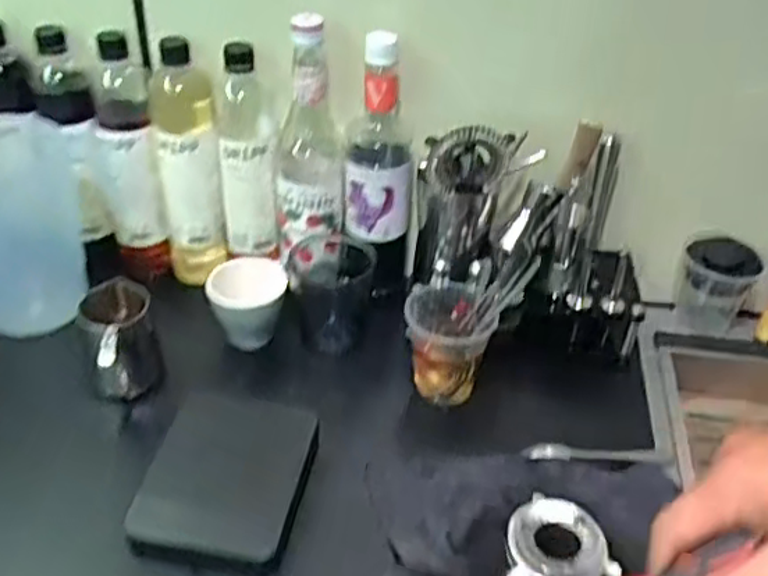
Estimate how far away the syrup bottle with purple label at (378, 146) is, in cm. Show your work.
Edges: (382, 29), (377, 290)
True size ≈ 26.5 cm
Size in the image = √((382 - 377)² + (290 - 29)²) = 261 px
Focal length ≈ 790 px
Distance = focal length · true size / size in the image = 790 · 26.5 / 261 = 80.2 cm
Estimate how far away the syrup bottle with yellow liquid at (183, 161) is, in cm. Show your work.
Edges: (172, 36), (201, 286)
True size ≈ 26.7 cm
Size in the image = √((201 - 172)² + (286 - 36)²) = 252 px
Distance = focal length · true size / size in the image = 790 · 26.7 / 252 = 83.7 cm
